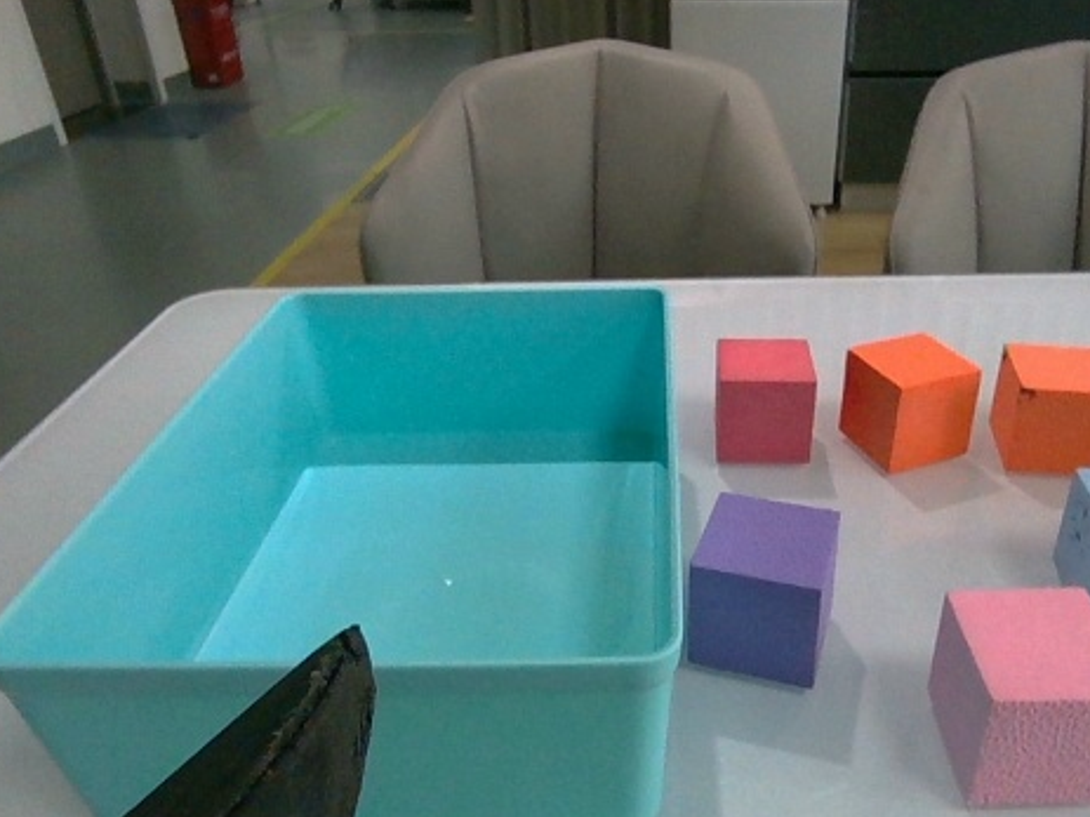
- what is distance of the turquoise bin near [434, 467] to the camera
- approx. 588 mm
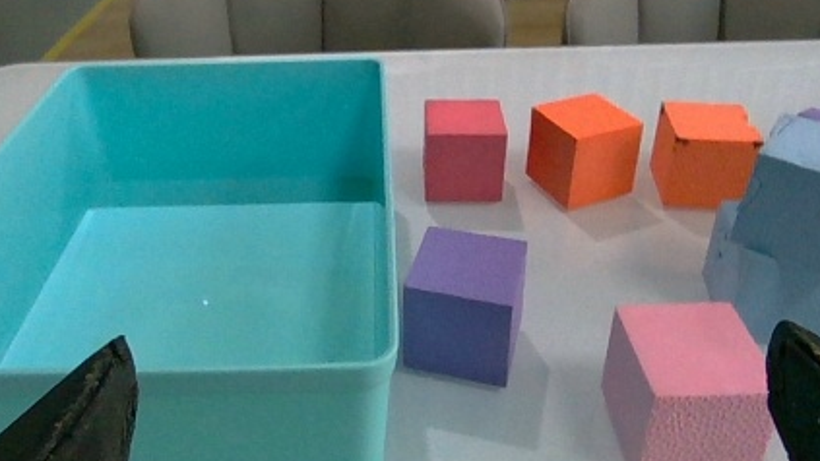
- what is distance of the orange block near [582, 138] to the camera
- approx. 544 mm
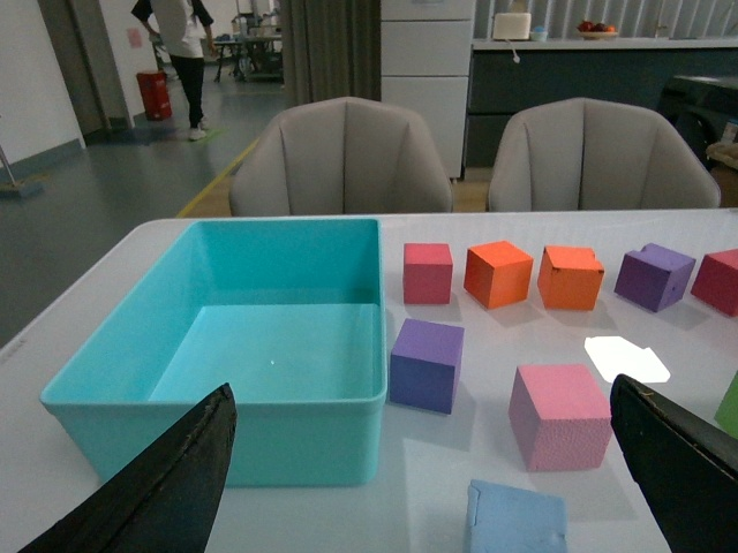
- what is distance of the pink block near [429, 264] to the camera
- approx. 556 mm
